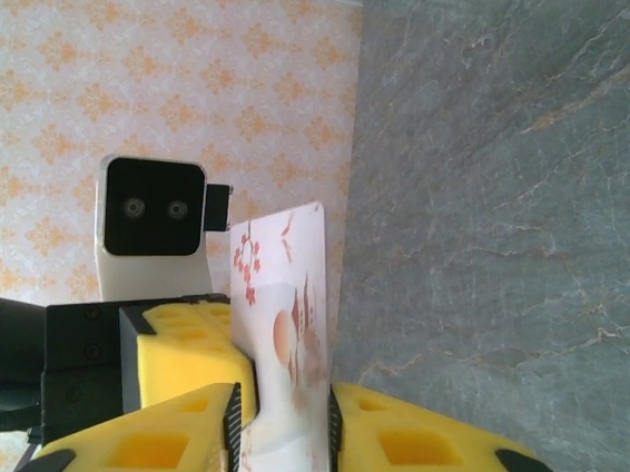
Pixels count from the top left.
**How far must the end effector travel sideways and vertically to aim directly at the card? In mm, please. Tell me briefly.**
1 mm left and 17 mm up should do it.

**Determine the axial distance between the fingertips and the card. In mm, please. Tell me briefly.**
Roughly 18 mm ahead of the tips.

